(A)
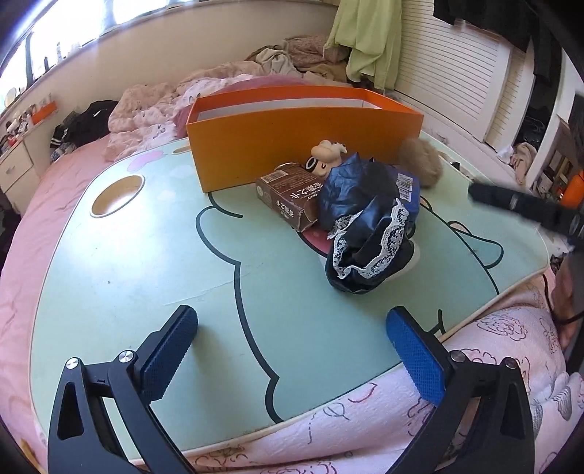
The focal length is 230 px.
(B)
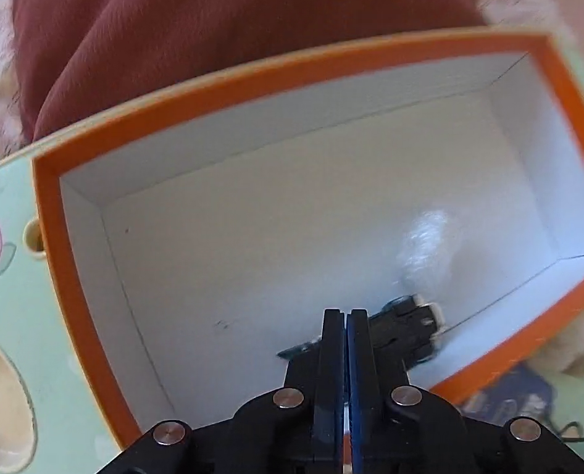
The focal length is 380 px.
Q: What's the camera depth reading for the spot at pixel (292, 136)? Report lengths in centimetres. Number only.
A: 19
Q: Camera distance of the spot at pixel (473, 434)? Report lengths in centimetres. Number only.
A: 6
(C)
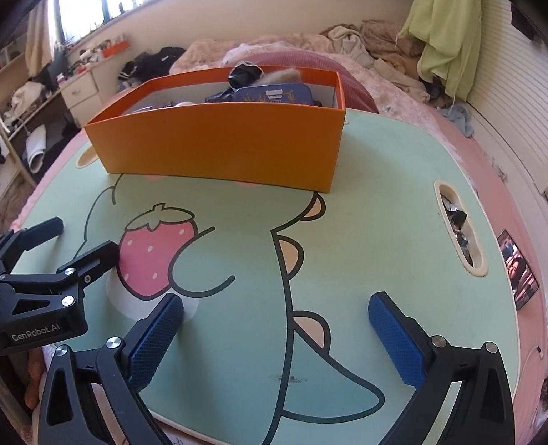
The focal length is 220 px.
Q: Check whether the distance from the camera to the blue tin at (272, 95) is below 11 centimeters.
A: nope
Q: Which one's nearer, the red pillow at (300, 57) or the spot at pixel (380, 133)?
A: spot at pixel (380, 133)
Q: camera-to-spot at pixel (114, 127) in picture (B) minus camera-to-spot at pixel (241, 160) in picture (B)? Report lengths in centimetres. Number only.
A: -6
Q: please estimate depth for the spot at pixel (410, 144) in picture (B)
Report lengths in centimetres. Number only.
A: 20
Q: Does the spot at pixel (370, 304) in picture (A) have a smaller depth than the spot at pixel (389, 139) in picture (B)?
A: yep
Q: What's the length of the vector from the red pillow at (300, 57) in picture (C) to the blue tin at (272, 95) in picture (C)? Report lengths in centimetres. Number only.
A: 24
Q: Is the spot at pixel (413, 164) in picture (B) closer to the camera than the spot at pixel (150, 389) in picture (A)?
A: nope
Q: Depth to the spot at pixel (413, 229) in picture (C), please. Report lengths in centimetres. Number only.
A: 14
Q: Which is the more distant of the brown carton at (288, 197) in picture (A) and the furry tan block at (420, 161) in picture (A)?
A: furry tan block
